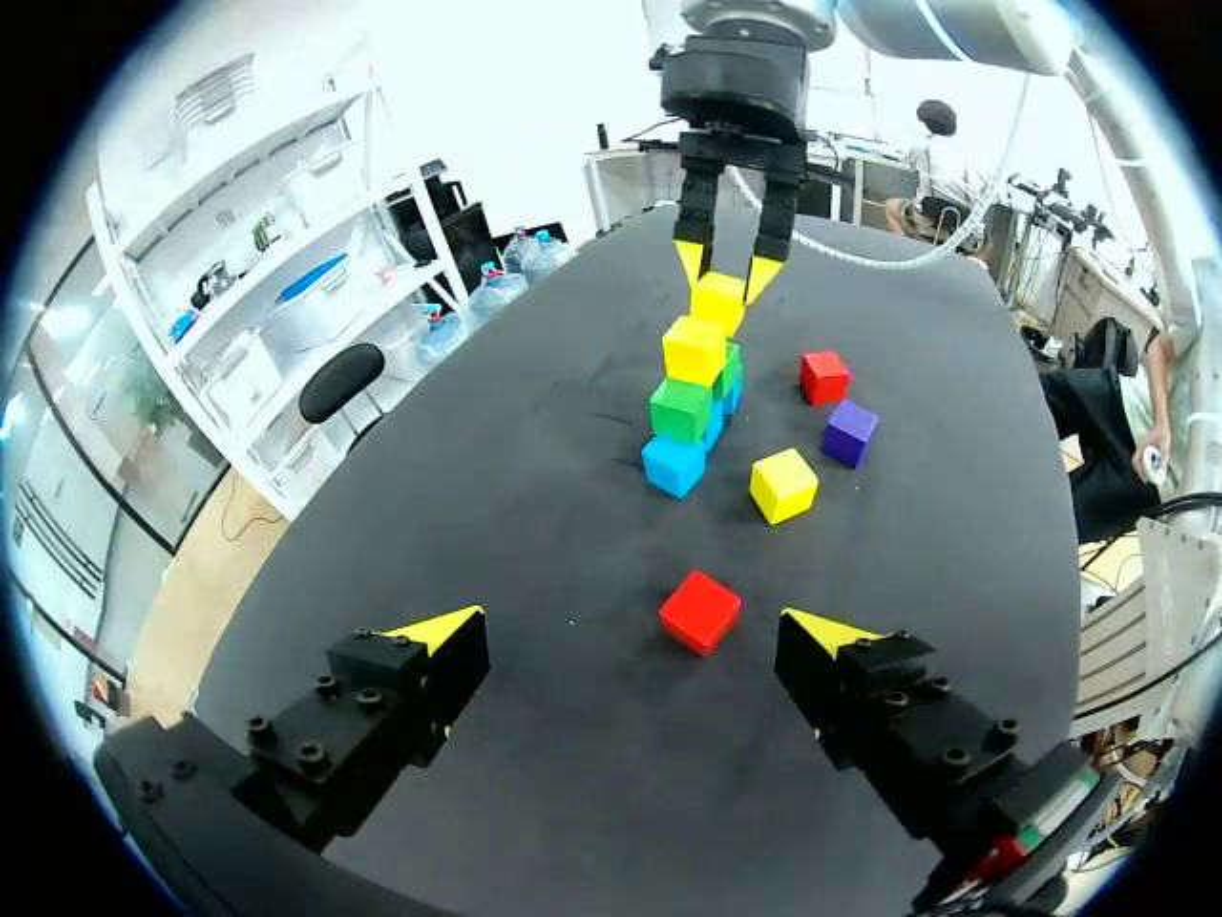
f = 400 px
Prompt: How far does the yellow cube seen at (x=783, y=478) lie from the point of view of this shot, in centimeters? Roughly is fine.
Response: 23 cm, roughly.

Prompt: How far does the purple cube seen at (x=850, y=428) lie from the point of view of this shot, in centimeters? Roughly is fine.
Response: 24 cm, roughly.

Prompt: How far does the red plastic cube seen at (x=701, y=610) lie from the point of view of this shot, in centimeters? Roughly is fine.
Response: 19 cm, roughly.

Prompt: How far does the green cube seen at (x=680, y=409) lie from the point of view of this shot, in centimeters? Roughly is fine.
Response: 24 cm, roughly.

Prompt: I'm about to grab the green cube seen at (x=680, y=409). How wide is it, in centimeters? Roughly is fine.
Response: Somewhere near 4 cm.

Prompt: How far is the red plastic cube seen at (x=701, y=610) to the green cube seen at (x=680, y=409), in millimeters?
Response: Looks like 115 mm.

